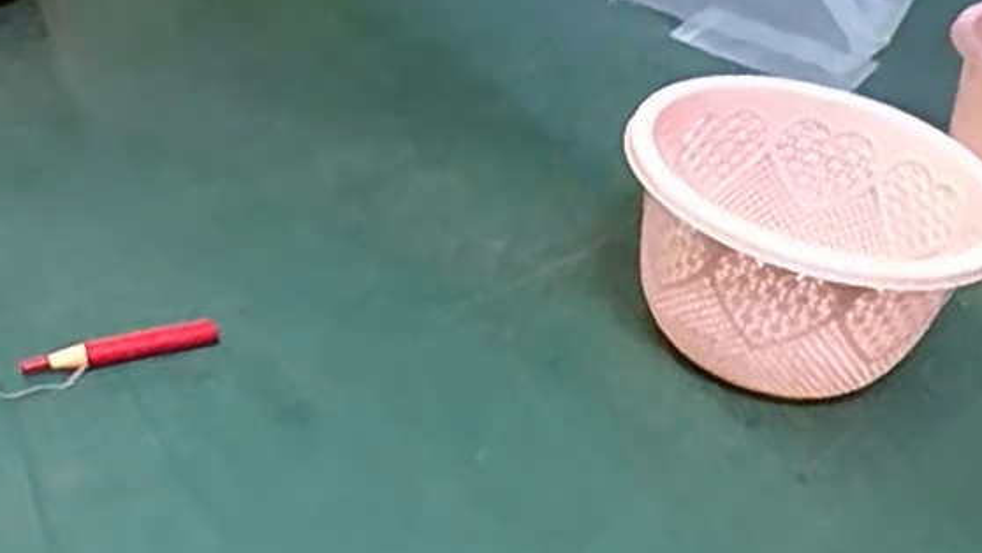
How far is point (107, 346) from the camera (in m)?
0.441
